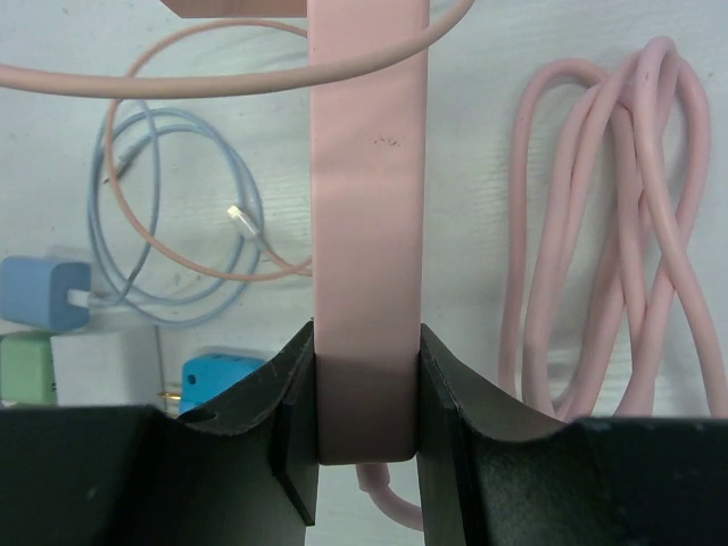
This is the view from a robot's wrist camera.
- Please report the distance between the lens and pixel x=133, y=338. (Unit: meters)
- It's about 0.252 meters away.
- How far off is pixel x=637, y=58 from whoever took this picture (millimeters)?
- Looks like 190 millimeters.
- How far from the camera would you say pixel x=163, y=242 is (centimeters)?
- Maybe 26.8 centimeters.
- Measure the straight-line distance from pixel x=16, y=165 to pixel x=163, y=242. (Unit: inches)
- Straight line: 5.0 inches.
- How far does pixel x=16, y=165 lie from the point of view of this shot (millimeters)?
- About 296 millimeters from the camera.
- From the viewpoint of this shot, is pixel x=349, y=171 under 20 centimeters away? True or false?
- True.
